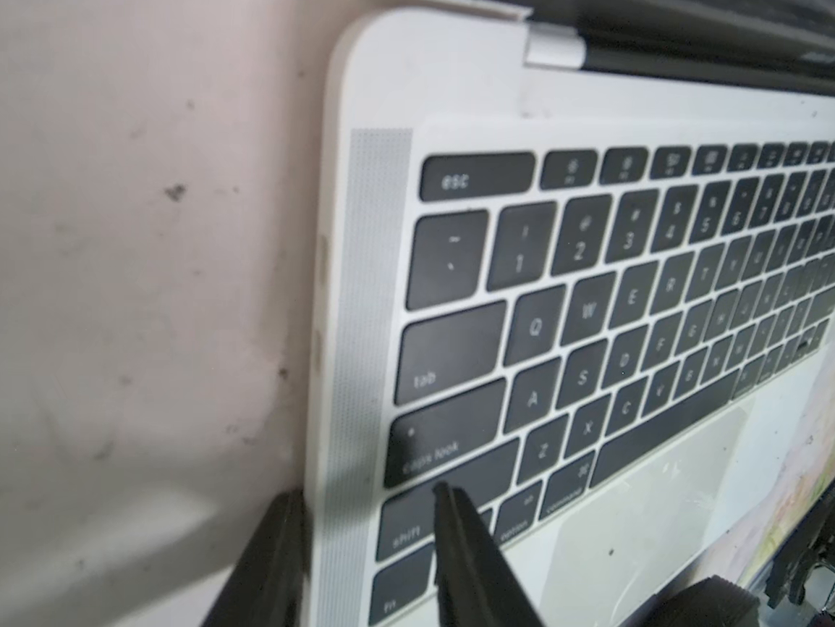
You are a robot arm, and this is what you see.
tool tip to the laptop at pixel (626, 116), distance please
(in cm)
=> 8.9
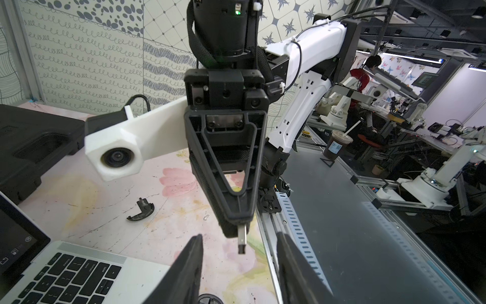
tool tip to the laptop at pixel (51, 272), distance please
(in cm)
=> 33.9
